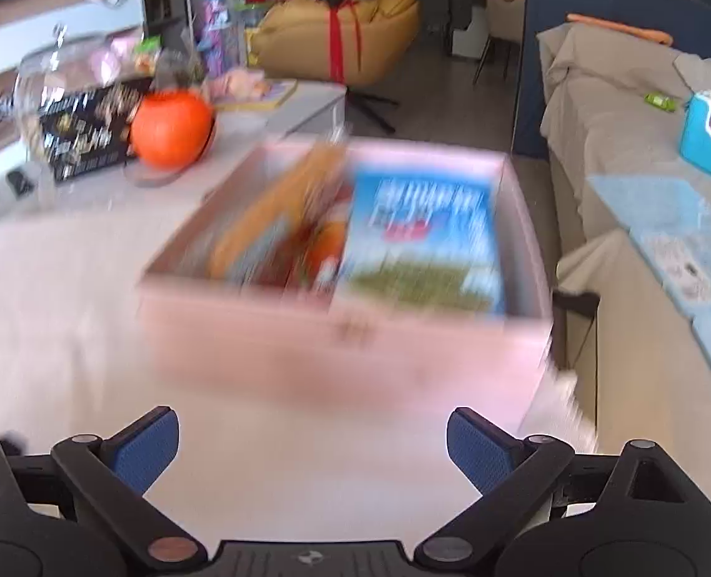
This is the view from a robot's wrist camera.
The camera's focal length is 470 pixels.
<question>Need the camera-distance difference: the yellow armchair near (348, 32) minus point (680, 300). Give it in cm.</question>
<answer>123.6</answer>
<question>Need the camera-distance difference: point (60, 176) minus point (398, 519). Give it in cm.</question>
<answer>55.7</answer>
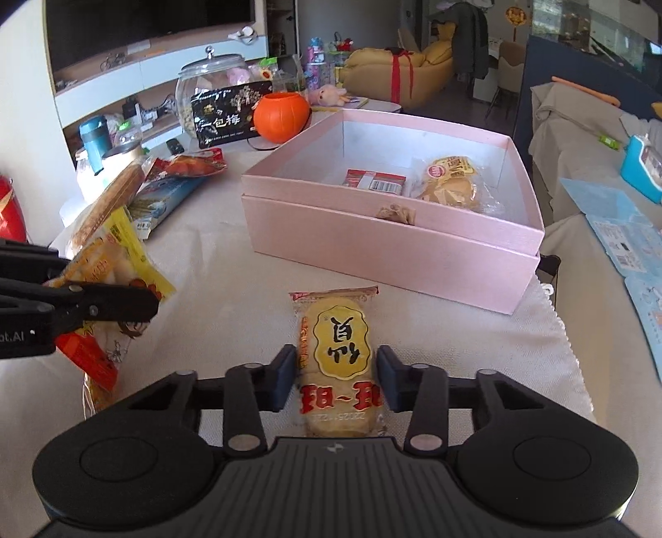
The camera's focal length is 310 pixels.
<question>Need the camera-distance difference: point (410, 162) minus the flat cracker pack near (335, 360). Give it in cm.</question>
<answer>20.7</answer>
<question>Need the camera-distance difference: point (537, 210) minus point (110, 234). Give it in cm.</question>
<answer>3.2</answer>
